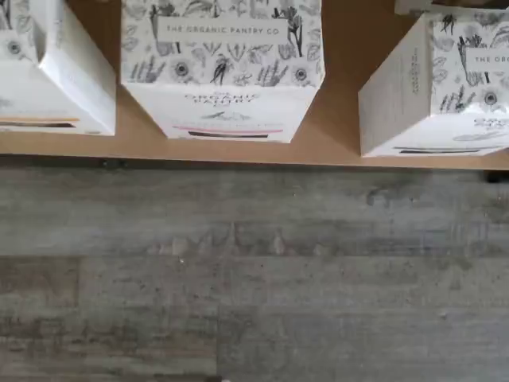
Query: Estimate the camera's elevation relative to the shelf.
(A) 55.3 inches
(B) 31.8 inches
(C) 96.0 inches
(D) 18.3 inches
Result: (D) 18.3 inches
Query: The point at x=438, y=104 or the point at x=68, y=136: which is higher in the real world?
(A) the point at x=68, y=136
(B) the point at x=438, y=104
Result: (B) the point at x=438, y=104
